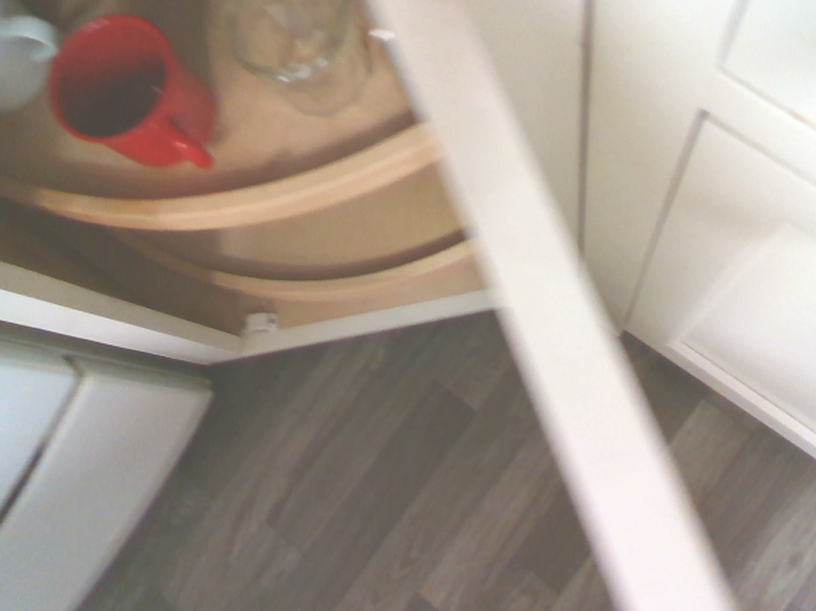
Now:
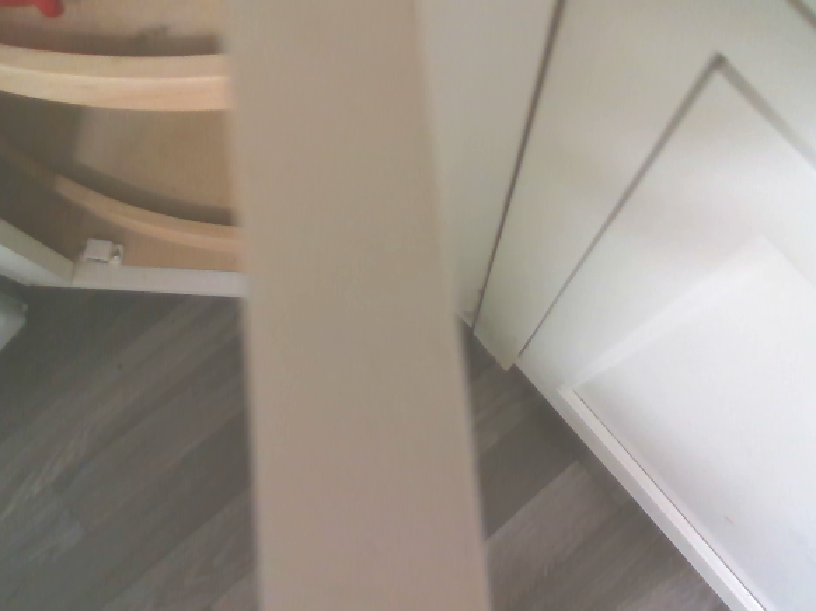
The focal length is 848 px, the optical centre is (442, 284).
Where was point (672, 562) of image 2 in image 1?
[811, 469]
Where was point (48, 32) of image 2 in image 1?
[203, 177]
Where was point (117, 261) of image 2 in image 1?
[273, 327]
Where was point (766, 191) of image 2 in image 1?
[764, 185]
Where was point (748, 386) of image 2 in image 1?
[809, 313]
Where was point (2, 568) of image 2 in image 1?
[244, 598]
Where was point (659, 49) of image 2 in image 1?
[662, 109]
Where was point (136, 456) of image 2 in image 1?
[327, 482]
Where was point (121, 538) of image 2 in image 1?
[333, 552]
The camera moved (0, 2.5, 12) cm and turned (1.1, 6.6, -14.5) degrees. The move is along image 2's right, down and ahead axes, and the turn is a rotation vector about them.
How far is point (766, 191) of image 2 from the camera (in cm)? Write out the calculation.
Match in image 1: (764, 185)
Lens distortion: small
With the camera's turn undone = (764, 185) rotated by (-1.1, -6.6, 14.5) degrees = (669, 273)
Shift in x = 669 - 766 = -97 px
Pixels from centre = 669 - 442 = 227 px
Depth = (focal length × move right - pixels from centre × move ahead) / shift = (848 × 0 - 227 × 12) / (-97) = (0 - 2724) / (-97) = -2724 / (-97) = 28.1 cm
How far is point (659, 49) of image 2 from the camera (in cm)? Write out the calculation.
Match in image 1: (662, 109)
Lens distortion: small
With the camera's turn undone = (662, 109) rotated by (-1.1, -6.6, 14.5) degrees = (594, 177)
Shift in y = 177 - 49 = 128 px
Pixels from centre = 177 - 284 = -107 px
Depth = (focal length × move down - pixels from centre × move ahead) / shift = (848 × 2.5 - (-107) × 12) / 128 = (2120 - (-1284)) / 128 = 3404 / 128 = 26.6 cm
